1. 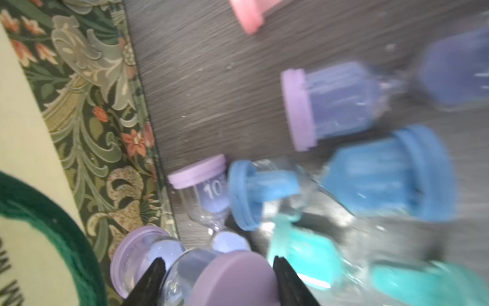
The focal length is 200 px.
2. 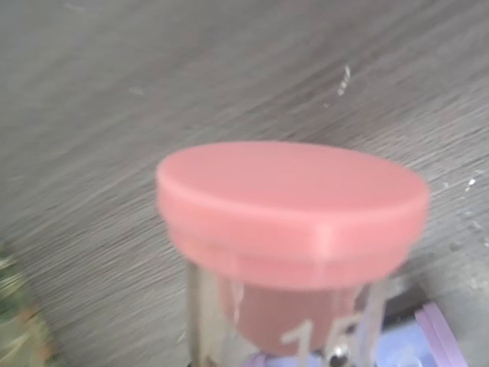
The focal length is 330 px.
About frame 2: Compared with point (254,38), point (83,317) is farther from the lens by 0.064m.
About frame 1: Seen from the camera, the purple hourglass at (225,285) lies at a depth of 0.067m.
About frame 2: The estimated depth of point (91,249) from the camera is 0.221m.
